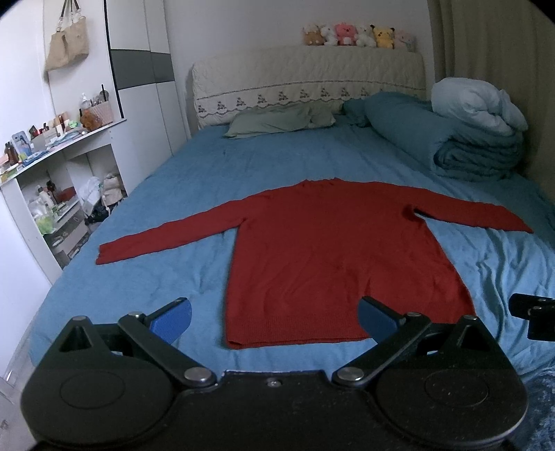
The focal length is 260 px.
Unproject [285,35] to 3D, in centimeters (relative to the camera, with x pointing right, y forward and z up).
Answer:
(4.8, 147.4, 150.7)

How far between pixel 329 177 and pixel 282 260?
46.7 cm

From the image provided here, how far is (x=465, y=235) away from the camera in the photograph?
481mm

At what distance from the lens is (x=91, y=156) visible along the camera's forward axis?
3.363 ft

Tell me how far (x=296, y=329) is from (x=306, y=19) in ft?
6.797

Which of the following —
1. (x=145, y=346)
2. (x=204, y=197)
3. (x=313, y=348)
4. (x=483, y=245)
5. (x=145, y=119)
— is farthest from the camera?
(x=145, y=119)

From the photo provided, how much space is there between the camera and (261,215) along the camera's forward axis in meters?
0.568

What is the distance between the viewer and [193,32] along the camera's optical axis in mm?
1427

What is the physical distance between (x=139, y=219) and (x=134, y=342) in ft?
2.195

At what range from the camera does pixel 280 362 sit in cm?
28.6

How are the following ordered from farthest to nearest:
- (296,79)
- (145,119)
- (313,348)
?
(296,79) > (145,119) > (313,348)

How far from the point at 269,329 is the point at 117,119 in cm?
125.6

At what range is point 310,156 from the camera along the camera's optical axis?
1.012 metres

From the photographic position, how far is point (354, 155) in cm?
98.8

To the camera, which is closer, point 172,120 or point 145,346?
point 145,346

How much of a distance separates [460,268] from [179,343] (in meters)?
0.504

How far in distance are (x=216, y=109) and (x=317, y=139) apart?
3.085 ft

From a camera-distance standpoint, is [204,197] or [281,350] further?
[204,197]

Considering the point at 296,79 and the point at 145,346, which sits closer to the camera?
the point at 145,346

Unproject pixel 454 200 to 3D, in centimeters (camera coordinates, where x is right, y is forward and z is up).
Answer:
(51.8, 61.6, 10.5)

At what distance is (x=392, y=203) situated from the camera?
613mm

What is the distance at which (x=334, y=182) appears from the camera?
0.748 m

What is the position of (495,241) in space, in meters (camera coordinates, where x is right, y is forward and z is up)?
(0.524, 0.448, -0.015)
